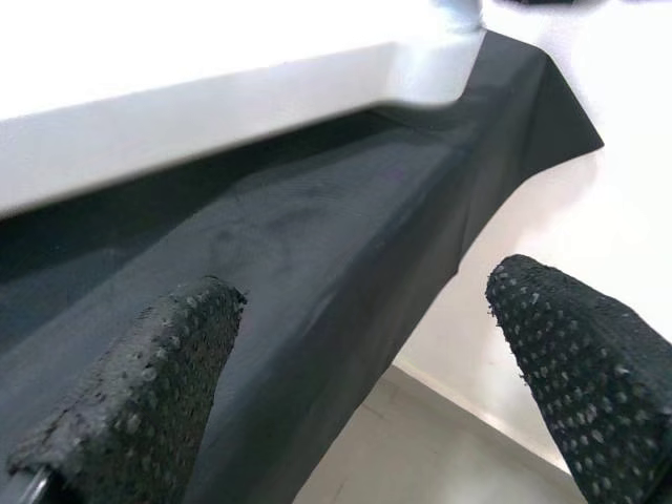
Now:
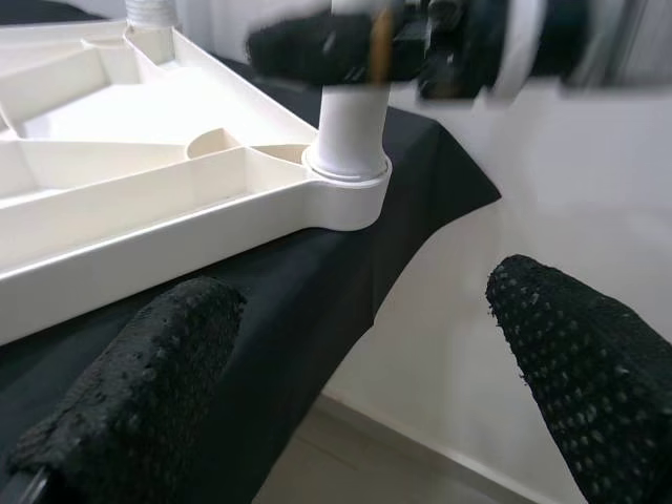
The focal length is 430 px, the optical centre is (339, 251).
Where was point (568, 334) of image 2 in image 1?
on the gripper
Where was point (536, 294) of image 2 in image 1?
on the gripper
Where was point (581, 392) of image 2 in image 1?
on the gripper
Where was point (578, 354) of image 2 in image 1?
on the gripper
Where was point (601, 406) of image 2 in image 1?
on the gripper
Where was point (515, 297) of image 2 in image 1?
on the gripper
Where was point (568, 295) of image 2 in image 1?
on the gripper
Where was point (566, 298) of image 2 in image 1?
on the gripper
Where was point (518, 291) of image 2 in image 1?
on the gripper
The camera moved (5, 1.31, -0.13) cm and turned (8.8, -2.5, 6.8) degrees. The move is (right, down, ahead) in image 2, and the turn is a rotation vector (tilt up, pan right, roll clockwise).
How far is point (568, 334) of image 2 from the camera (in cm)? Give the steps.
Match in image 1: it moves with the camera, so can't triangulate
Depth ≈ 7.3 cm
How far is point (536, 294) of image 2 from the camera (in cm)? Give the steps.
Match in image 1: it moves with the camera, so can't triangulate
Depth ≈ 8.2 cm
